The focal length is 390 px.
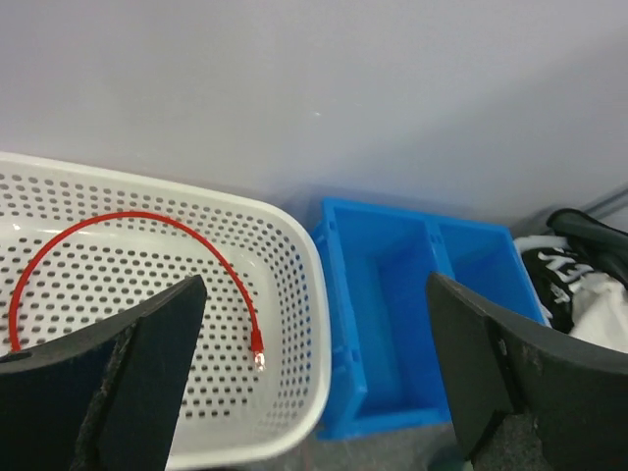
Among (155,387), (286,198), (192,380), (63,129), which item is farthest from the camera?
(286,198)

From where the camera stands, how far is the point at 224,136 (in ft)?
1.15

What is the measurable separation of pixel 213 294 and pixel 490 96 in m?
0.35

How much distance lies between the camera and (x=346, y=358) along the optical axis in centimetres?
35.0

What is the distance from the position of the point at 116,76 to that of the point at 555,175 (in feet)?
1.82

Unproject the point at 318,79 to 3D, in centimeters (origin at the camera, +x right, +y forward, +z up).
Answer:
(-0.1, 31.4, 12.8)

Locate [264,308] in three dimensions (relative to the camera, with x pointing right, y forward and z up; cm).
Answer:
(-6.3, 44.2, -8.3)

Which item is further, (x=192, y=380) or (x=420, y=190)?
(x=420, y=190)

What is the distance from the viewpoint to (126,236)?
0.41 meters

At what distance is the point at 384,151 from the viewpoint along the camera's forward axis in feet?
1.37

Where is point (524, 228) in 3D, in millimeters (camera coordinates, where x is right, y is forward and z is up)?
(372, 694, 15)

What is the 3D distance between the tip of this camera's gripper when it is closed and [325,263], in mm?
258

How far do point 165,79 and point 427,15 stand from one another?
0.20 meters

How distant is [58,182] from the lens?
0.34m

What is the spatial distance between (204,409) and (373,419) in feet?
0.55

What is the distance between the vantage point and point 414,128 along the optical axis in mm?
392

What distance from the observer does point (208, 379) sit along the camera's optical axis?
1.275 ft

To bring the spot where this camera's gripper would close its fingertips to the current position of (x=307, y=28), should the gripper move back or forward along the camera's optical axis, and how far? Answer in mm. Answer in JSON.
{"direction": "forward", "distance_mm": 123}

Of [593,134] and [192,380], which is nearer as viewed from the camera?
[192,380]

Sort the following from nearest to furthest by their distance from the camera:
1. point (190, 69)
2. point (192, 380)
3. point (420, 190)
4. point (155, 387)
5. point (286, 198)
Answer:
point (155, 387) → point (190, 69) → point (192, 380) → point (286, 198) → point (420, 190)

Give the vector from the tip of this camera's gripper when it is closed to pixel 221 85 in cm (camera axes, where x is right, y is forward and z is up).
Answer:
(-7.6, 15.2, 13.7)

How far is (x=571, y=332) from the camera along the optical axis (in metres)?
0.53

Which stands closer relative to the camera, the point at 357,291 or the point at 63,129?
the point at 63,129

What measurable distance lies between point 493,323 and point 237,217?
351mm

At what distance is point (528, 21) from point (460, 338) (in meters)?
0.30

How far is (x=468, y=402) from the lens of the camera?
10.8 cm

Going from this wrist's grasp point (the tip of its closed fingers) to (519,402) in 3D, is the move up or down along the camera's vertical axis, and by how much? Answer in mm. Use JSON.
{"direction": "down", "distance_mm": 17}
